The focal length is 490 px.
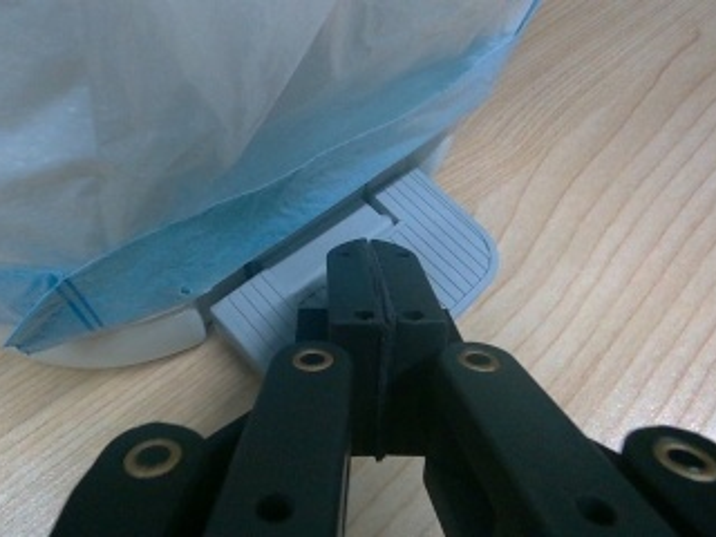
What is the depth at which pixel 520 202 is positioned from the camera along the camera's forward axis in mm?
154

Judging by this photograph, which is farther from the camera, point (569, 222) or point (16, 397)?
point (569, 222)

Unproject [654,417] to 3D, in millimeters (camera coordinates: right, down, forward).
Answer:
(68, 35, 117)

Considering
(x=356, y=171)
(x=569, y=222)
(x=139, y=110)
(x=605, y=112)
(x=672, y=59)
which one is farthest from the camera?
(x=672, y=59)

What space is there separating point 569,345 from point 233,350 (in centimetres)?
8.4

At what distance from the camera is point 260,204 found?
8.4cm

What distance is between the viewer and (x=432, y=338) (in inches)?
2.88

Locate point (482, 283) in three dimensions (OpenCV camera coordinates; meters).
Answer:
(0.028, 0.003, 0.113)

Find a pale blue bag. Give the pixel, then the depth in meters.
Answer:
[126,135], 0.053 meters

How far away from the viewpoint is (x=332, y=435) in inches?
2.08

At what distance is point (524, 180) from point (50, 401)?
0.485 feet

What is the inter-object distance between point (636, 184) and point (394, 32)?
0.398ft

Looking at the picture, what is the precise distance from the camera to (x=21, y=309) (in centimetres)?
7.1

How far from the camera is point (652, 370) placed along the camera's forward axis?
12.4 centimetres

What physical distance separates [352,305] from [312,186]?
2.7 cm

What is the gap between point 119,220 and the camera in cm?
6.2

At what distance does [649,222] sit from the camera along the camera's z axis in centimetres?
15.2

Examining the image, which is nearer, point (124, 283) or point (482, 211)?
point (124, 283)

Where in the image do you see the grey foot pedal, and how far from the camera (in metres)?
(430,229), 0.119 metres
